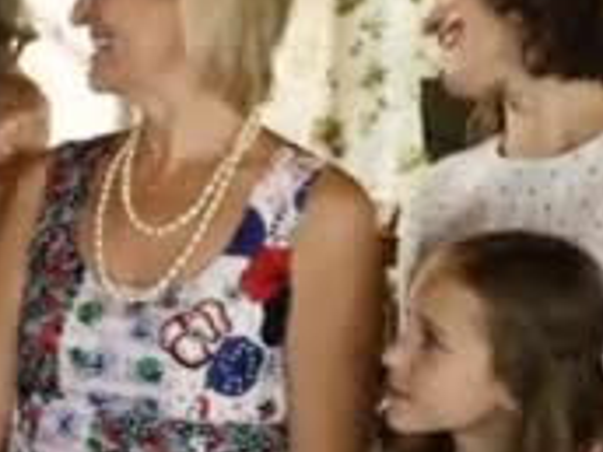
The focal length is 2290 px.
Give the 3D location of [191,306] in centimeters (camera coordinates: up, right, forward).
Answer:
(-7, -10, 202)

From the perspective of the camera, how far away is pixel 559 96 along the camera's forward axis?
80.7 inches

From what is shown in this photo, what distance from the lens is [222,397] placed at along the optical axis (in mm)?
2023

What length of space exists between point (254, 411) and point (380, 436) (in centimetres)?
13

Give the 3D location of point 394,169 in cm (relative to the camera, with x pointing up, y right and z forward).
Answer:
(26, 43, 1076)

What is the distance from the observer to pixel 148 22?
2.04 meters

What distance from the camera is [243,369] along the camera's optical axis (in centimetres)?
202

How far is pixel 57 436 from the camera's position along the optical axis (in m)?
2.07

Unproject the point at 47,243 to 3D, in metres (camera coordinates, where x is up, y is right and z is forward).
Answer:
(-0.02, -0.24, 2.12)

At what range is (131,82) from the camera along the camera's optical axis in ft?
6.79

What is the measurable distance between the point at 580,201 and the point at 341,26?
346 inches

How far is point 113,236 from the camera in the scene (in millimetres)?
2079

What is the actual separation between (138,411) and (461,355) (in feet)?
0.98

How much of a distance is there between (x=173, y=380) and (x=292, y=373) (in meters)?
0.11

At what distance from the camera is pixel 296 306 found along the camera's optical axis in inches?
79.2

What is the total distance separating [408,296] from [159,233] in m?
0.23

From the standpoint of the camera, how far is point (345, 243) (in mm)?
2012

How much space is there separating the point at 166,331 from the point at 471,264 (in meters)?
0.28
